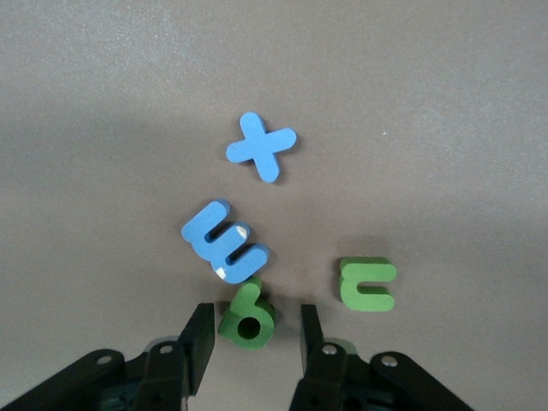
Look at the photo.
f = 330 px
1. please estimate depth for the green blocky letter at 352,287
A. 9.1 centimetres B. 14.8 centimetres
B
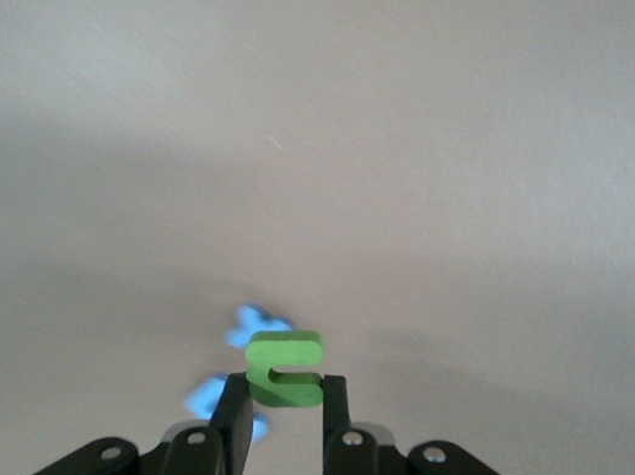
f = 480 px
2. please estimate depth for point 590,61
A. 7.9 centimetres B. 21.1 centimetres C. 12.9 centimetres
B
